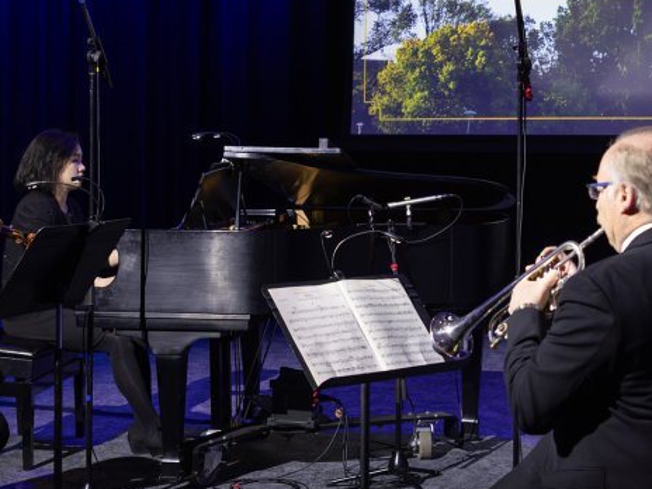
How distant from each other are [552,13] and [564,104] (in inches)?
21.8

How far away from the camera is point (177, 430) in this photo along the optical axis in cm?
460

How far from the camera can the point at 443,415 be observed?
197 inches

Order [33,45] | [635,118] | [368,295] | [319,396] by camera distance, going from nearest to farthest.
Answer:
[368,295], [319,396], [635,118], [33,45]

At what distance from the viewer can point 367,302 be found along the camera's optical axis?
10.3 feet

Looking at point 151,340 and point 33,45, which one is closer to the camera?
point 151,340

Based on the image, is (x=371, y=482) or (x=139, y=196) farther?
(x=139, y=196)

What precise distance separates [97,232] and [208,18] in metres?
4.92

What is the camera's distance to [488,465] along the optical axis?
4.90m

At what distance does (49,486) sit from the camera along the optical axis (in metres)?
4.51

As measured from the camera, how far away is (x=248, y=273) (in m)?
4.43

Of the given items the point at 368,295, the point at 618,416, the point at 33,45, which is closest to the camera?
the point at 618,416

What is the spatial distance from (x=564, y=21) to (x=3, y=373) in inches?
162

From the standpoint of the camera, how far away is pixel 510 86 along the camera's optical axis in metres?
7.39

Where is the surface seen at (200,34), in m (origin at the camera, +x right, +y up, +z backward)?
(-0.87, 1.45, -8.24)

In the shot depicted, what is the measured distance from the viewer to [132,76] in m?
8.37

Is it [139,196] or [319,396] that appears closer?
[319,396]

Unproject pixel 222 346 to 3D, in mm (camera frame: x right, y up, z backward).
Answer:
(-429, -422, -4981)

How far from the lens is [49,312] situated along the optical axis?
4.96 m

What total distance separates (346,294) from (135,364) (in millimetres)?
2029

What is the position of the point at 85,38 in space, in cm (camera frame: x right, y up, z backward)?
(-173, 148, -857)

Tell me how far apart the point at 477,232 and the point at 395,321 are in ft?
5.65

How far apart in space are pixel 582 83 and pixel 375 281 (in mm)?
4401
